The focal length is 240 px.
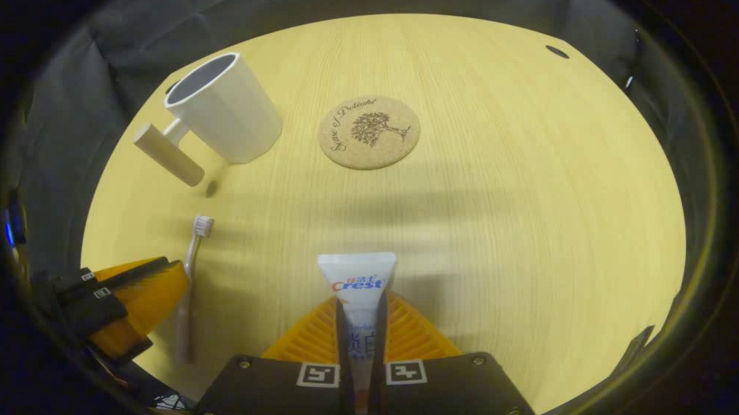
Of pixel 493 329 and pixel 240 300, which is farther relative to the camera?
pixel 240 300

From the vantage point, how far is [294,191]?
0.167 meters

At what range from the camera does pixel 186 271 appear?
0.145 m

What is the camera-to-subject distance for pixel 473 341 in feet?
0.369

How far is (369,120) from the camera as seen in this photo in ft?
0.600

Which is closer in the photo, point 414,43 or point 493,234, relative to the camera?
point 493,234

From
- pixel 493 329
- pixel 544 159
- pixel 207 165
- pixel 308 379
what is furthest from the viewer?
pixel 207 165

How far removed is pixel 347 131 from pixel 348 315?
147 mm

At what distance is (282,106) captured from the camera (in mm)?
214

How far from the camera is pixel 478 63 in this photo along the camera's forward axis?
0.727ft

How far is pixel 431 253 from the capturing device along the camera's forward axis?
139 millimetres

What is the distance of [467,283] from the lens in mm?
129

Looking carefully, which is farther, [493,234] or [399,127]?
[399,127]

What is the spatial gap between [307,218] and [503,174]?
142 mm

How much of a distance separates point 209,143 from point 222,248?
0.094 meters

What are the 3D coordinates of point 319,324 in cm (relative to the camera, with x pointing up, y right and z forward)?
(-6.3, -2.3, 10.2)

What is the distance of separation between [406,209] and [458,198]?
3.6cm

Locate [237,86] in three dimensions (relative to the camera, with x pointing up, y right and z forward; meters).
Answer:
(0.093, -0.085, 0.126)

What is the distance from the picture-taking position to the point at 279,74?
0.250 metres

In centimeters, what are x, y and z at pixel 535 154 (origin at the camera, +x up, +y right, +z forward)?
(5.1, 13.6, 16.1)

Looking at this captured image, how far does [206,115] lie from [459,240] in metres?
0.186

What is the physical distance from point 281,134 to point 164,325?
0.739 feet

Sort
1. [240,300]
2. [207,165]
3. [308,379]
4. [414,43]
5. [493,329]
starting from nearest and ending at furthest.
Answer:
[308,379] → [493,329] → [240,300] → [207,165] → [414,43]
